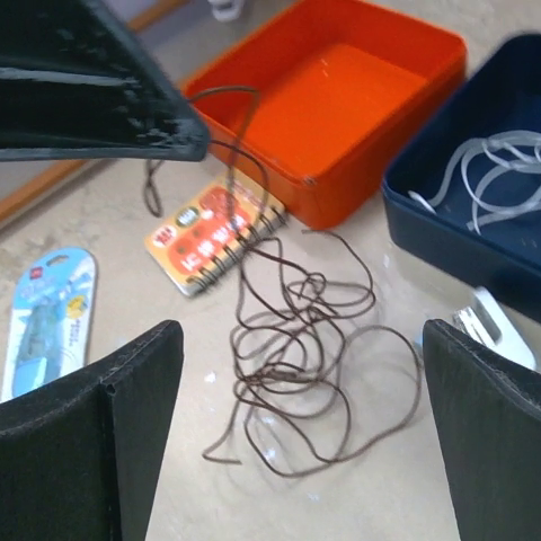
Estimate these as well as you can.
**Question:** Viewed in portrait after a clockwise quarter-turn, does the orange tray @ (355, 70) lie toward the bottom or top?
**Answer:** Bottom

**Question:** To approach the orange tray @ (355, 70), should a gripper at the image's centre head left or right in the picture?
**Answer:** Right

